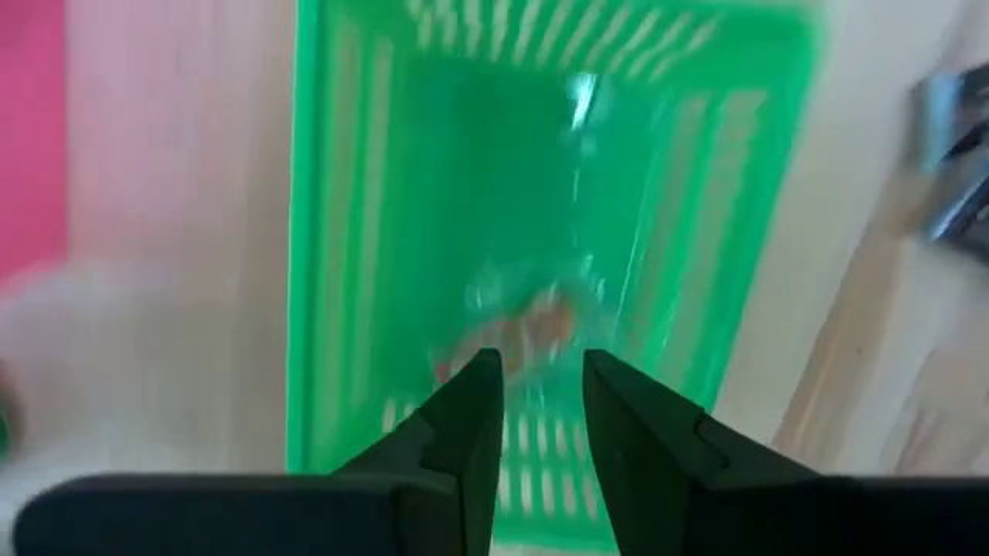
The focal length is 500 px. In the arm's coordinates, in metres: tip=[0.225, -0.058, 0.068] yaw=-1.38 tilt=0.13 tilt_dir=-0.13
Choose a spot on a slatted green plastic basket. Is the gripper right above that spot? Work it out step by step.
Slatted green plastic basket: pixel (387, 186)
Going straight down, the gripper lands at: (520, 291)
Offset right in the picture ~ -0.045 m
Offset up in the picture ~ 0.038 m
Picture right, in the arm's axes = (cos(yaw), sin(yaw)) = (cos(-1.38), sin(-1.38)) = (0.190, -0.982)
Picture up, in the arm's axes = (-sin(yaw), cos(yaw)) = (0.982, 0.190)
Move = offset right * picture right + offset up * picture up = -0.045 * (0.190, -0.982) + 0.038 * (0.982, 0.190) = (0.029, 0.051) m
New position = tip + move = (0.225, -0.058) + (0.029, 0.051) = (0.254, -0.007) m
Distance to move = sqrt(0.029**2 + 0.051**2) = 0.059 m
Lined up (within 0.02 m)? 0.059 >= 0.02, so no
